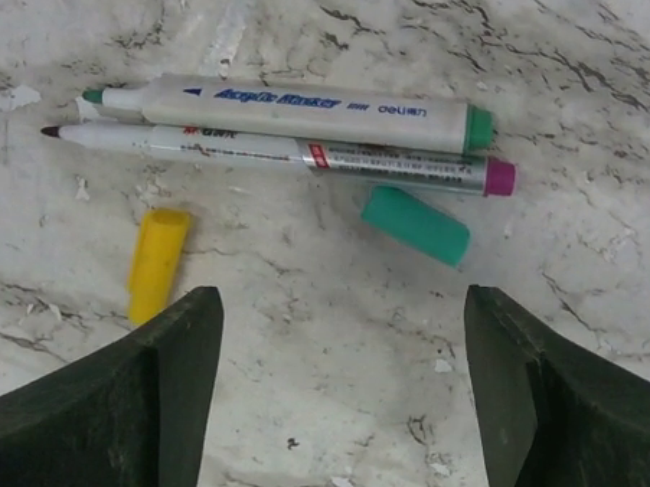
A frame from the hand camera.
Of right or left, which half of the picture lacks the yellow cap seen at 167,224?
Right
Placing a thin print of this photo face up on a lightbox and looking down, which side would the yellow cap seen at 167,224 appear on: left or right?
Left
